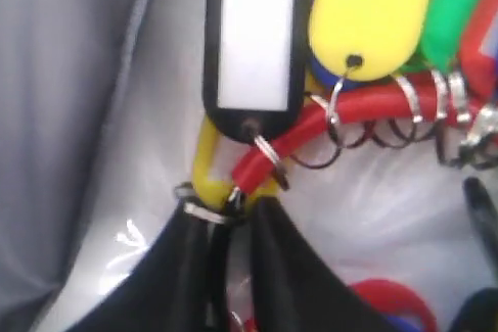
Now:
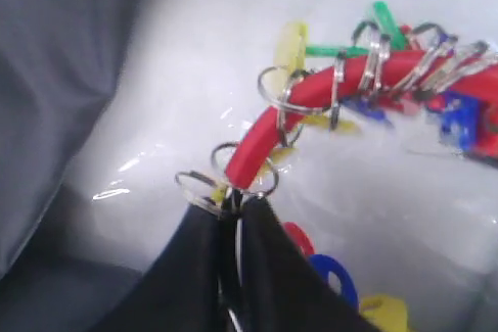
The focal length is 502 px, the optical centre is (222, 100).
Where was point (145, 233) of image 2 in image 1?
out of view
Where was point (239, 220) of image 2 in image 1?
on the gripper
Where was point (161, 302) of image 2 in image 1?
on the gripper
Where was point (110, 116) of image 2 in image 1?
[77, 281]
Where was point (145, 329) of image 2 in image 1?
on the gripper
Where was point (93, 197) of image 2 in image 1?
out of view
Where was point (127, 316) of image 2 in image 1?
on the gripper
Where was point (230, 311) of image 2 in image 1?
on the gripper
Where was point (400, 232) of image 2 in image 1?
out of view
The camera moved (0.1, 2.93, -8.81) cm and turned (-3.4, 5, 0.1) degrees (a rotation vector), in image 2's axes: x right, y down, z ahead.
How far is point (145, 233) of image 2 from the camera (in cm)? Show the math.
Same point in image 1: out of view, so can't triangulate
Depth by eye ≈ 20.7 cm
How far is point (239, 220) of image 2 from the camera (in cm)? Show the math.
Same point in image 1: it moves with the camera, so can't triangulate
Depth by eye ≈ 10.2 cm
